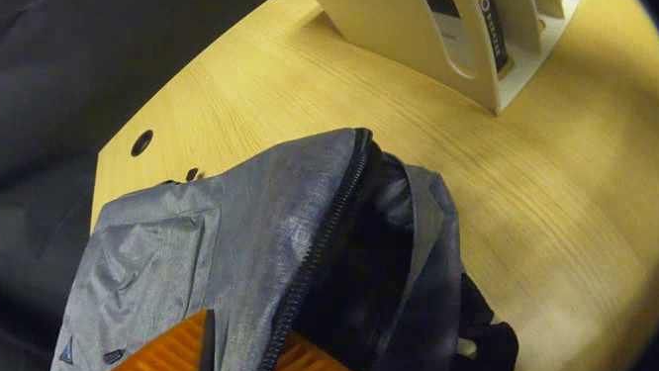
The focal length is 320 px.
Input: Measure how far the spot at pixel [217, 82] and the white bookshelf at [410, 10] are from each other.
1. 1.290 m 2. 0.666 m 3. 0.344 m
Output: 3. 0.344 m
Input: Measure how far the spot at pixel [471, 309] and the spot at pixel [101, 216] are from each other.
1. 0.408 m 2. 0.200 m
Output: 1. 0.408 m
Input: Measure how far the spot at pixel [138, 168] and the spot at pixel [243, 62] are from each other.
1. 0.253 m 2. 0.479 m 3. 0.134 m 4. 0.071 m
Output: 1. 0.253 m
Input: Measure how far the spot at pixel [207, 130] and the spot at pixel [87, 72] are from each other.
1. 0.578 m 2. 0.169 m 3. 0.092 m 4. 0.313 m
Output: 4. 0.313 m
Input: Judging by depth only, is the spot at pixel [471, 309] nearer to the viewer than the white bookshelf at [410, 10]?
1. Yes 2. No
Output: 1. Yes
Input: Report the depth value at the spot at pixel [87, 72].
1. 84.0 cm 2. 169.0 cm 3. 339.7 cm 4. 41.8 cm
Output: 4. 41.8 cm
